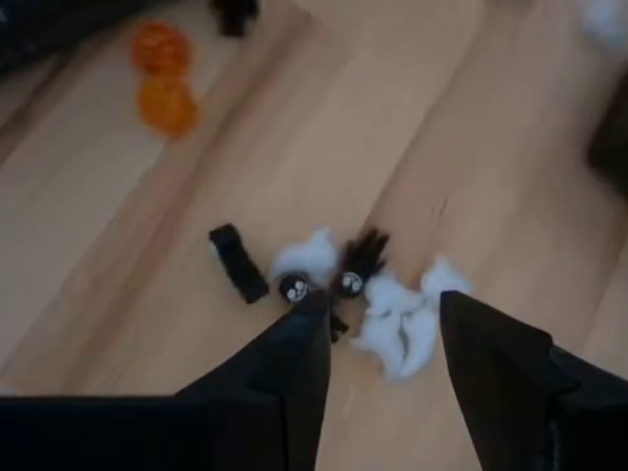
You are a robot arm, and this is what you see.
Camera's view: is leftward or rightward the way to push the black spider so it ends up touching the black block at pixel [238, 262]? Leftward
Which direction should a lid resting on the black block at pixel [238, 262] be shifted in the image to cover the black spider instead, left or right? Right
